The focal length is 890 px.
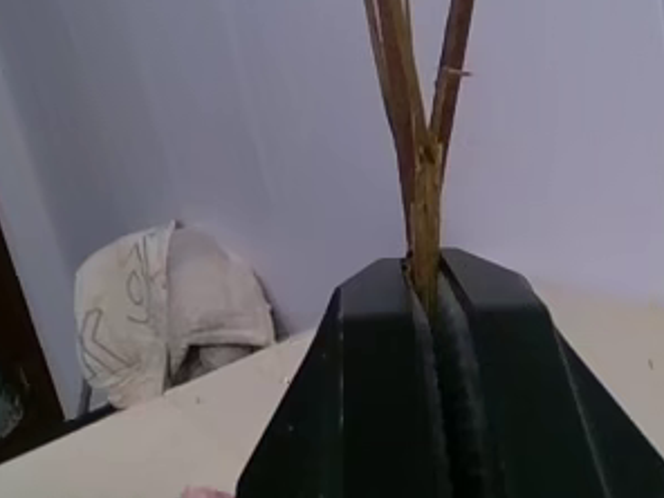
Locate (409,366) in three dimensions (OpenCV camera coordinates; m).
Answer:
(0.006, 0.009, 0.071)

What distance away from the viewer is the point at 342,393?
0.227ft

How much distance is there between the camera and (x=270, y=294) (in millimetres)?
1342

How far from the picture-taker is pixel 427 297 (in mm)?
86

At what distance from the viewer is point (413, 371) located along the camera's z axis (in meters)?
0.071

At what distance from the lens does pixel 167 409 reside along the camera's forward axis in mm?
841

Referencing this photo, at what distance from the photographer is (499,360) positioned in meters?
0.072

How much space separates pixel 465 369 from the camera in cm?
7.3

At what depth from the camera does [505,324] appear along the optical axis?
7.6 cm

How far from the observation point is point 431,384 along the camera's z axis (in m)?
0.070
